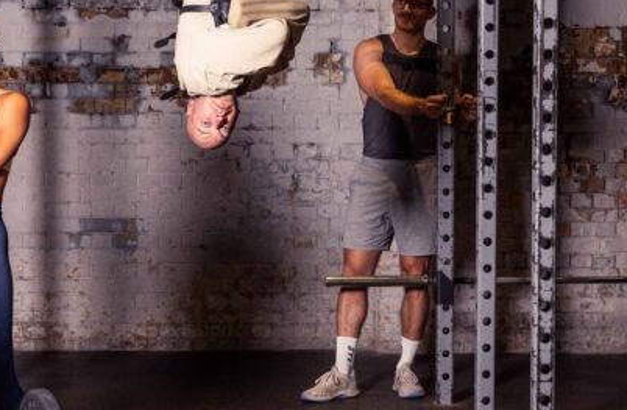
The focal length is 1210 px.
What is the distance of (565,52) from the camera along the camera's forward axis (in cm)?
630

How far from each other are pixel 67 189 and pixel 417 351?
1935 mm

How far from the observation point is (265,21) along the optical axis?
3.25 metres

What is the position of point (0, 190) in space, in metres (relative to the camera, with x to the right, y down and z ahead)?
(-0.96, -0.04, 3.63)

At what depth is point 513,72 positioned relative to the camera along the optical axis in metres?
6.26

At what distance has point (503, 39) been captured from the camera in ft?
20.5

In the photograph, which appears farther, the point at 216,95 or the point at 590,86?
the point at 590,86

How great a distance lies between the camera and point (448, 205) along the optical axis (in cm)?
501

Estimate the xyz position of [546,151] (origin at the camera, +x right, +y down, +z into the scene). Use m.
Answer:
(0.67, -0.15, 3.54)

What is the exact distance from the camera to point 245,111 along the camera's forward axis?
20.1 ft

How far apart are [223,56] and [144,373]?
281cm

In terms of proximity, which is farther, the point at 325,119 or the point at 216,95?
the point at 325,119

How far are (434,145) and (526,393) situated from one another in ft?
3.85

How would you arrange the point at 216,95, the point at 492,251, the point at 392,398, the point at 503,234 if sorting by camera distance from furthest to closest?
1. the point at 503,234
2. the point at 392,398
3. the point at 492,251
4. the point at 216,95

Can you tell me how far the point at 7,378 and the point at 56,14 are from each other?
2.93 m

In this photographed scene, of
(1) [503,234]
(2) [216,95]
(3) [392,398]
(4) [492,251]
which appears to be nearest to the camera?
(2) [216,95]

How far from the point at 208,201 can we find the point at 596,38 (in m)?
2.16

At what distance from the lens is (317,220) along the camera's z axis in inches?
245

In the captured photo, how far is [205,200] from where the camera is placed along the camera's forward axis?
242 inches

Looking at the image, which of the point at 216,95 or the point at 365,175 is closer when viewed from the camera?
the point at 216,95

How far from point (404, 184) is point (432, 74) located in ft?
1.64

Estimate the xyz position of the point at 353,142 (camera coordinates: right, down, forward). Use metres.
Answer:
(0.20, -0.32, 6.19)

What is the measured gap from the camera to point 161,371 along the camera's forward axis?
5.73 metres
